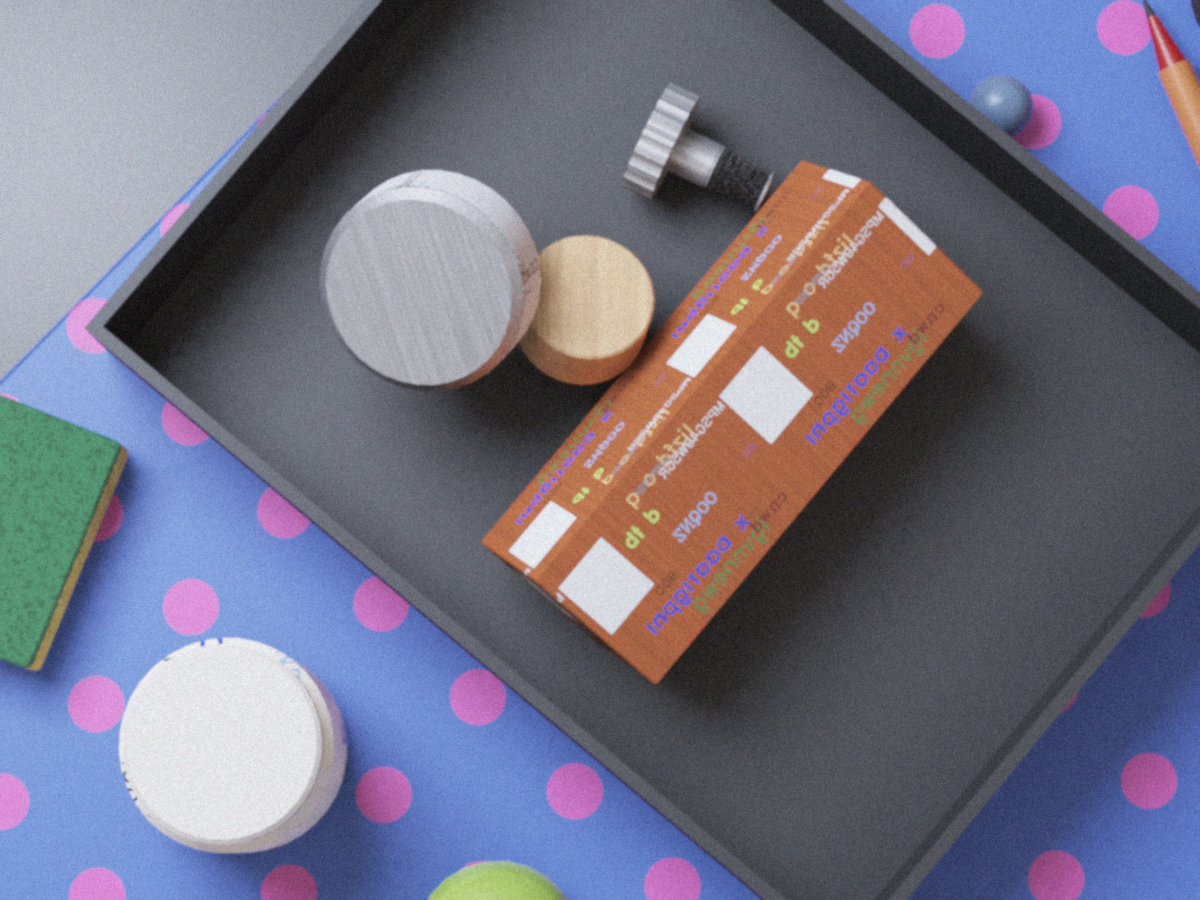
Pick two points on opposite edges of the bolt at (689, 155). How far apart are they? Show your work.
Actual size ≈ 5.9 cm
Opposite edges: (643, 133), (767, 192)
Size in pixels = √((767 − 643)² + (192 − 133)²) = 137 px
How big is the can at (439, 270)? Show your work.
Actual size ≈ 8.9 cm
Opposite edges: (353, 357), (507, 203)
Size in pixels = √((507 − 353)² + (357 − 203)²) = 218 px
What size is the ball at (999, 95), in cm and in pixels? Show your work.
Actual size ≈ 2.6 cm
Opposite edges: (981, 81), (1029, 120)
Size in pixels = √((1029 − 981)² + (120 − 81)²) = 62 px
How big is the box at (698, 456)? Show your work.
Actual size ≈ 21.0 cm
Opposite edges: (566, 615), (903, 214)
Size in pixels = √((903 − 566)² + (615 − 214)²) = 524 px
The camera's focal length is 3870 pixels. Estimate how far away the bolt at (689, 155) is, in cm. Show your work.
Depth = focal length × actual size ÷ size in pixels = 3870 × 5.9 ÷ 137 = 166.7 cm
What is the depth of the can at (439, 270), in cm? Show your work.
Depth = focal length × actual size ÷ size in pixels = 3870 × 8.9 ÷ 218 = 158.0 cm
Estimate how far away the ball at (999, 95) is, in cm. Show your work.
Depth = focal length × actual size ÷ size in pixels = 3870 × 2.6 ÷ 62 = 162.3 cm
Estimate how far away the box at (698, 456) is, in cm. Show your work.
Depth = focal length × actual size ÷ size in pixels = 3870 × 21.0 ÷ 524 = 155.1 cm
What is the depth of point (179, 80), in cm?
236.7
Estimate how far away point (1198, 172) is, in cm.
164.1
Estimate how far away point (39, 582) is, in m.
1.594
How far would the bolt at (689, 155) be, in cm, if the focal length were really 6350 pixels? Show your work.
Depth = focal length × actual size ÷ size in pixels = 6350 × 5.9 ÷ 137 = 273.5 cm
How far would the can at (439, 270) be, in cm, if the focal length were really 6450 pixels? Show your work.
Depth = focal length × actual size ÷ size in pixels = 6450 × 8.9 ÷ 218 = 263.3 cm
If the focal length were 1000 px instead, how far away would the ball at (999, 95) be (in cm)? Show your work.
Depth = focal length × actual size ÷ size in pixels = 1000 × 2.6 ÷ 62 = 41.9 cm
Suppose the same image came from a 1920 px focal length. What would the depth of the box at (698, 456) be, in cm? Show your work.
Depth = focal length × actual size ÷ size in pixels = 1920 × 21.0 ÷ 524 = 76.9 cm
